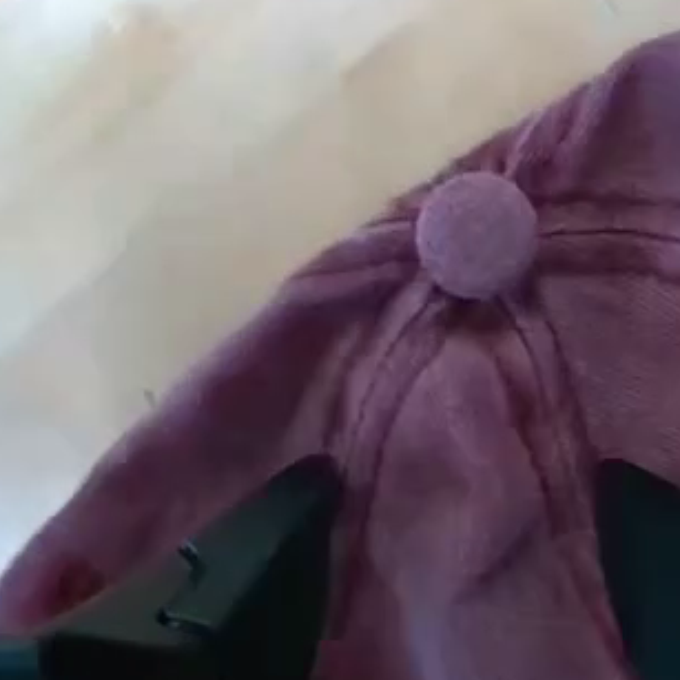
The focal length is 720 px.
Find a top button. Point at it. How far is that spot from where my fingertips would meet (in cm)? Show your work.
Where the fingertips would meet: at (482, 498), depth ≈ 11.0 cm
Top button: at (475, 233), depth ≈ 10.3 cm
Ahead = object depth - fingertip depth = 10.3 - 11.0 = -0.7 cm
Right of the fingertips ≈ -0.2 cm
Down from the fingertips ≈ -3.9 cm
Distance = sqrt(ahead^2 + right^2 + down^2) = sqrt((-0.7)^2 + (-0.2)^2 + (-3.9)^2) = 4.0 cm
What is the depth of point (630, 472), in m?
0.100
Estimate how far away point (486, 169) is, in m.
0.110
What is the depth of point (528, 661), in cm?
10.3
